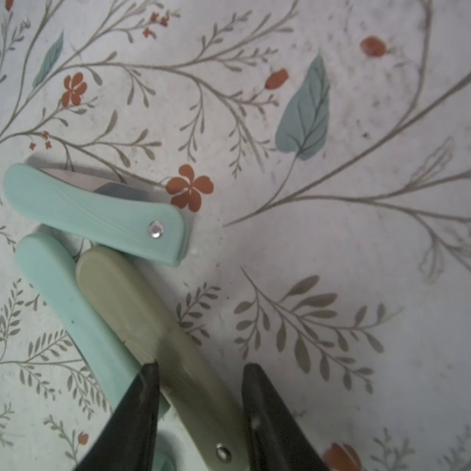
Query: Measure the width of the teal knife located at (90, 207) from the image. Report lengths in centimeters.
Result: 2.5 centimeters
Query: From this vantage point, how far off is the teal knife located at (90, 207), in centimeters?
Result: 11.3 centimeters
